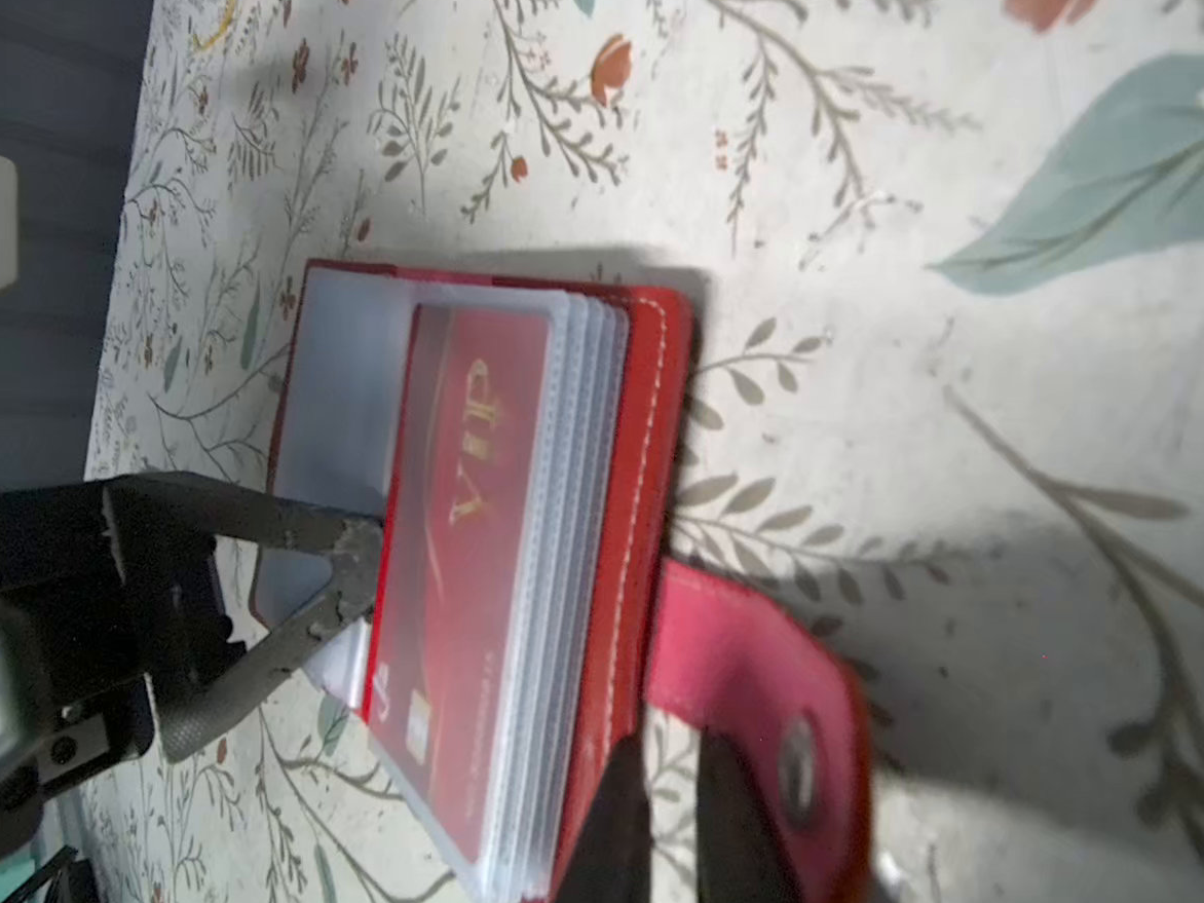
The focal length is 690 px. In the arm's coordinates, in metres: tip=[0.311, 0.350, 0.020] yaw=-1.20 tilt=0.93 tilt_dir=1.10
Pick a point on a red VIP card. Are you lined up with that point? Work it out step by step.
Red VIP card: pixel (475, 376)
Spot straight below the gripper: (685, 778)
Gap right in the image ≈ -0.037 m
Gap up in the image ≈ 0.055 m
Image right, in the arm's axes = (cos(yaw), sin(yaw)) = (cos(-1.20), sin(-1.20)) = (0.362, -0.932)
Image up, in the arm's axes = (-sin(yaw), cos(yaw)) = (0.932, 0.362)
Move = gap right × image right + gap up × image up = -0.037 × (0.362, -0.932) + 0.055 × (0.932, 0.362) = (0.038, 0.054) m
New position = tip + move = (0.311, 0.350) + (0.038, 0.054) = (0.349, 0.404) m
Distance to move = √(0.038² + 0.054²) = 0.066 m
Lined up (within 0.02 m)? 0.066 ≥ 0.02, so no
